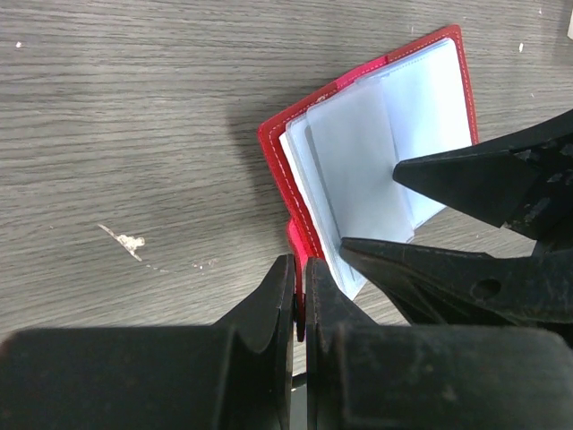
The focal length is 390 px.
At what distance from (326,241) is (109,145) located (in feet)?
0.332

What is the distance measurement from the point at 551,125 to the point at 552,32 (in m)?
0.179

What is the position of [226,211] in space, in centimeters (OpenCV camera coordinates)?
(-2.9, -0.1, 18.8)

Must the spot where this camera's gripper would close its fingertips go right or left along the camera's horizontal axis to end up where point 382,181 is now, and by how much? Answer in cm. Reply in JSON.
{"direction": "right", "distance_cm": 4.9}

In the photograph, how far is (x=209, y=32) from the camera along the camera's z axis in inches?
6.55

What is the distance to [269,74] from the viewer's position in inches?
7.18

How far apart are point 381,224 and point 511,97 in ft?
0.491

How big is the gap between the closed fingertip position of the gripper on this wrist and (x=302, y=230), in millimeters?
26

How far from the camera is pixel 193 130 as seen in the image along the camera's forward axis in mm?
173

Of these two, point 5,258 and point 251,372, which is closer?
point 251,372

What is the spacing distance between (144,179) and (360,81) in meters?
0.114

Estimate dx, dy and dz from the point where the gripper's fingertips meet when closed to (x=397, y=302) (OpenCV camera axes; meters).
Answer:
(0.046, 0.021, 0.023)

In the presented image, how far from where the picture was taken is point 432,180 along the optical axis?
0.192m

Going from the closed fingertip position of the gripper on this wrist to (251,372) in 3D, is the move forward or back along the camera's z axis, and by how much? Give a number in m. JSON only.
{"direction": "back", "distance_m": 0.101}

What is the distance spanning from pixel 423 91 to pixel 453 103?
26 mm

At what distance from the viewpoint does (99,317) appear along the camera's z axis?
17.2 cm

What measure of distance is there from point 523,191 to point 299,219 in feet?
0.329

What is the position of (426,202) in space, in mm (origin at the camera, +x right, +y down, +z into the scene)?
(87, -8, 236)

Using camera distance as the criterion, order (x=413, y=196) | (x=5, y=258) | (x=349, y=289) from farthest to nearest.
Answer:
(x=413, y=196)
(x=349, y=289)
(x=5, y=258)

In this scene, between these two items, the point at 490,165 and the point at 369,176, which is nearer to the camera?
the point at 490,165

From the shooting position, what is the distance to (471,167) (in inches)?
6.78

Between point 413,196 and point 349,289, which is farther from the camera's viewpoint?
point 413,196

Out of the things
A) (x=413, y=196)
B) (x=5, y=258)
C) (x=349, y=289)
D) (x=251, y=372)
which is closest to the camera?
(x=251, y=372)

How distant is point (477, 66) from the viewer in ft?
0.797

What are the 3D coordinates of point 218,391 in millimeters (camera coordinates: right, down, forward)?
(-7, 17, 38)

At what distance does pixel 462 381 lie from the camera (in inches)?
1.20

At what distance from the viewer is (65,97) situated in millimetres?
149
